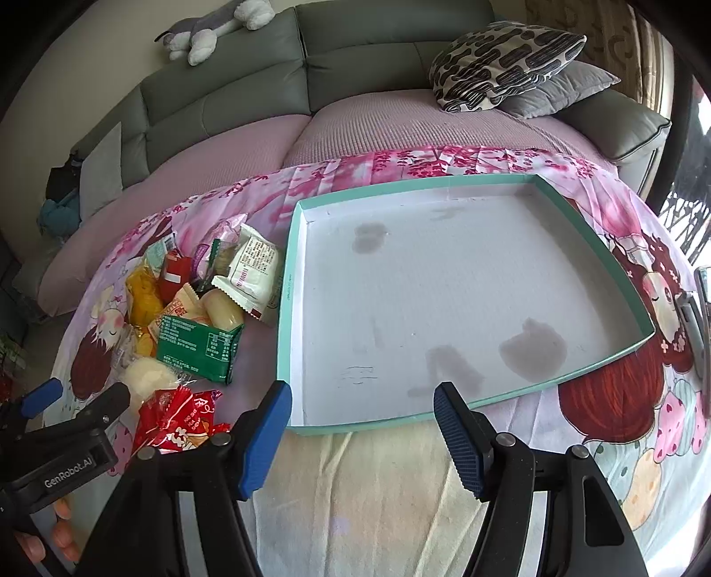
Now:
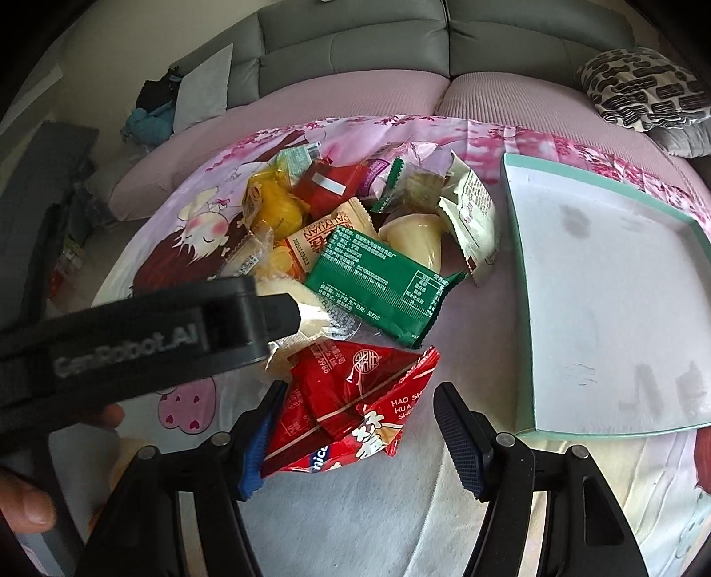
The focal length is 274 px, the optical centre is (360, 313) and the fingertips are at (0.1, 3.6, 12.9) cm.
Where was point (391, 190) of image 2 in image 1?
[210, 268]
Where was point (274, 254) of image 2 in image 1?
[141, 341]
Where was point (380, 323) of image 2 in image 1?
[199, 373]
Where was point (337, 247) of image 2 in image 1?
[165, 330]
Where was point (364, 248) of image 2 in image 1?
[179, 326]
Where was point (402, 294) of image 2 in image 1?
[205, 350]
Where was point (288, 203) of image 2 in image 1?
[149, 296]
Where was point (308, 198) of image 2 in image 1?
[161, 289]
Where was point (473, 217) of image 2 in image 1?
[245, 279]
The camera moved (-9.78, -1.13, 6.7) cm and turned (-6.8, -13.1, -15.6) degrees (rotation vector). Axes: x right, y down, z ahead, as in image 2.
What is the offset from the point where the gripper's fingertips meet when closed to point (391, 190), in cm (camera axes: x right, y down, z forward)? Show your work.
Match in image 1: (210, 268)
Lens distortion: too large to triangulate
Estimated depth ≈ 19.9 cm
Right of the camera ≈ 2.4 cm
Down from the camera ≈ -9.7 cm
From the fingertips = (right, down, depth) − fingertips = (2.4, -9.7, 19.9) − (0.1, 3.6, 12.9) = (2.3, -13.3, 7.0) cm
Between the fingers? no
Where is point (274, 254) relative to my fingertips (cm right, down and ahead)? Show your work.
Match in image 1: (141, 341)
Lens distortion: too large to triangulate
Estimated depth ≈ 17.5 cm
Right of the camera ≈ -5.8 cm
Down from the camera ≈ -3.9 cm
From the fingertips = (right, down, depth) − fingertips = (-5.8, -3.9, 17.5) − (0.1, 3.6, 12.9) = (-5.9, -7.5, 4.6) cm
Between the fingers? no
